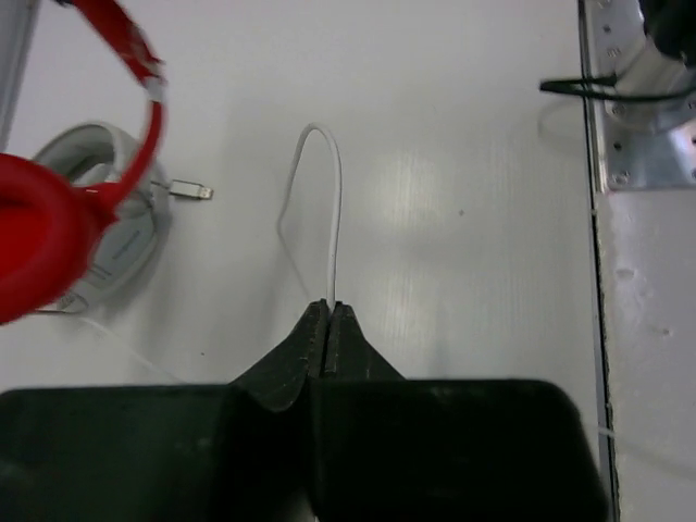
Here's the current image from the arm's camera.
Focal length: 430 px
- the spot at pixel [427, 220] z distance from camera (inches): 16.2
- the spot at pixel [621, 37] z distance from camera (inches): 15.7
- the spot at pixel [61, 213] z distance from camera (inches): 7.9
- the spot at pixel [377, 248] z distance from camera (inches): 16.4
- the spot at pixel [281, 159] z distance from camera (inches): 18.2
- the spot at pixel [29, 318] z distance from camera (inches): 19.4
